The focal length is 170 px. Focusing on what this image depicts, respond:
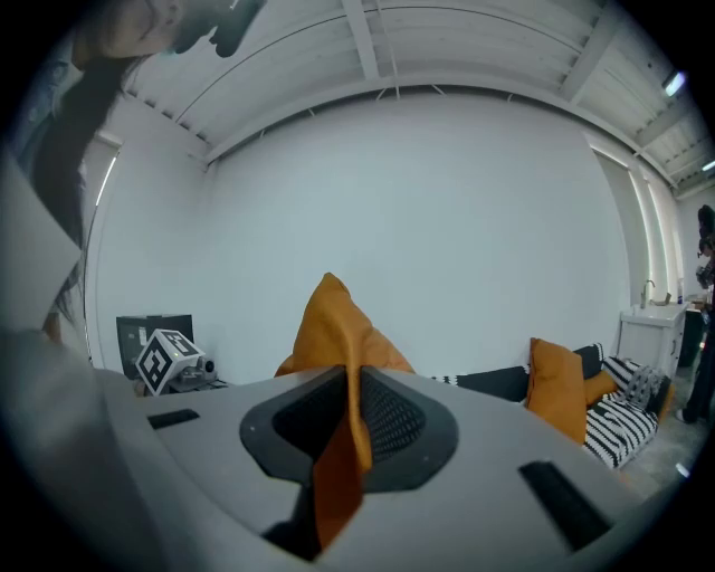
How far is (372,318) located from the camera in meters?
0.919

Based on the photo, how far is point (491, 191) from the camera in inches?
30.52

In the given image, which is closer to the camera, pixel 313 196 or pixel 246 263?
pixel 313 196

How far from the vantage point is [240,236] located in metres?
1.200

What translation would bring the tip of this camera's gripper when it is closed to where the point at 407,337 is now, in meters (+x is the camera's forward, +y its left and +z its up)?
(0.763, -0.273, -0.232)

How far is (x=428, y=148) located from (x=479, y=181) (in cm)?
39.2

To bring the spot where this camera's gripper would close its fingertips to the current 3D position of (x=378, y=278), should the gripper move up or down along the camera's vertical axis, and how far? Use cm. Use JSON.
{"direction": "up", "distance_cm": 8.8}

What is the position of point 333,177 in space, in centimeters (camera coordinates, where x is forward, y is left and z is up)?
(101.8, 16.3, 72.8)

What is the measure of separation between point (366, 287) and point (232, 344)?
122.1cm

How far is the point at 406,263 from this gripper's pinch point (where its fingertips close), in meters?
0.844

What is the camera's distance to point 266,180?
1170 mm

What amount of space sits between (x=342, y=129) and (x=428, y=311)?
144.1 centimetres

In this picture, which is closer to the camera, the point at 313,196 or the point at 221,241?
the point at 313,196

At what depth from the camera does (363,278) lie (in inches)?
37.04

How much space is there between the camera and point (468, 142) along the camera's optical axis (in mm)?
805

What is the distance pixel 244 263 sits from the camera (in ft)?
3.846

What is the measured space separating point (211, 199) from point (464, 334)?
251.4cm

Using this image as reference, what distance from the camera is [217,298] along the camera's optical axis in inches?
48.82

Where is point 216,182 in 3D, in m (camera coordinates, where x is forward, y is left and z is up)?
(1.371, 1.568, 1.138)

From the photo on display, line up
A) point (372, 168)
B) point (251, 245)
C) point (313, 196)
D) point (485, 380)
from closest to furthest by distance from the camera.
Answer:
point (485, 380), point (372, 168), point (313, 196), point (251, 245)

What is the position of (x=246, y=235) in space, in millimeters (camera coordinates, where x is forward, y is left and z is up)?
(1184, 893, 402)

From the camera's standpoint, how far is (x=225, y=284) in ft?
3.996

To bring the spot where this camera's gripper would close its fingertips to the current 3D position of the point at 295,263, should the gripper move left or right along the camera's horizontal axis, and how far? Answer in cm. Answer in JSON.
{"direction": "left", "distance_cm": 39.8}

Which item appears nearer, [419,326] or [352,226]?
[419,326]

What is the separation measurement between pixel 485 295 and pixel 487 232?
0.348 meters

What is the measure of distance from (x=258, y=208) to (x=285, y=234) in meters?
0.403

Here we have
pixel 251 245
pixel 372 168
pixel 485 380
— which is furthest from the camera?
pixel 251 245
